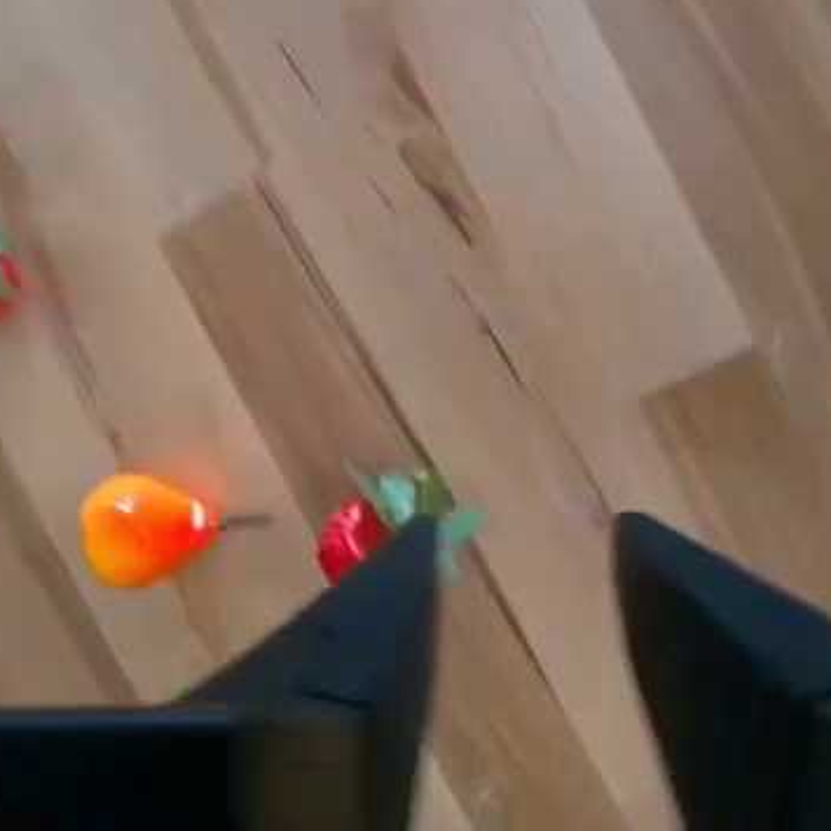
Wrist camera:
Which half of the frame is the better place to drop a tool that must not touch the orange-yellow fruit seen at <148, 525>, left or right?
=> right
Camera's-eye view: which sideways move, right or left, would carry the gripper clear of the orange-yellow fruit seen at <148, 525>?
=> right
